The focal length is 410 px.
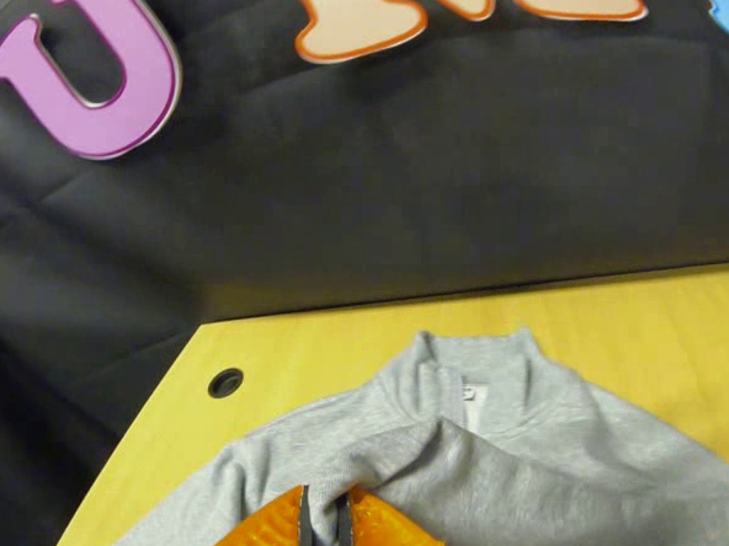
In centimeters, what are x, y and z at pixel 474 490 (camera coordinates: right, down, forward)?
(5.3, 10.8, 14.8)

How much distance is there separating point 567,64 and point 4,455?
1.157 meters

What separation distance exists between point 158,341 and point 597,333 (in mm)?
656

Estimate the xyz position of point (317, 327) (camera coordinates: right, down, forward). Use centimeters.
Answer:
(-6.4, 8.4, 52.7)

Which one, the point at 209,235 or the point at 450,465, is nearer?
the point at 450,465

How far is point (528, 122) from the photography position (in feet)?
1.149

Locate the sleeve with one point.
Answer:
[397, 453]

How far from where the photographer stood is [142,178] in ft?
1.361

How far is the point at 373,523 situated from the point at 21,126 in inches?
23.18

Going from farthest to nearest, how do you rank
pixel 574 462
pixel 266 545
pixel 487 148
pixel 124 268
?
pixel 124 268 > pixel 487 148 > pixel 574 462 > pixel 266 545

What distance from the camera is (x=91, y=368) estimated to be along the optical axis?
61.1cm

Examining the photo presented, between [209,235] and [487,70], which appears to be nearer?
[487,70]

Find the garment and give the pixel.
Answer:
[581,486]

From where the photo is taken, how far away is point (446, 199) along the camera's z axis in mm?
427

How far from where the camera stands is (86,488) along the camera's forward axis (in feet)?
2.017

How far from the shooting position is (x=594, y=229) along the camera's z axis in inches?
15.18

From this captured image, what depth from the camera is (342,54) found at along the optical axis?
1.091 feet

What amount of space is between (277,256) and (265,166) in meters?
0.140

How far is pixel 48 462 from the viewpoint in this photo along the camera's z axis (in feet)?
1.856
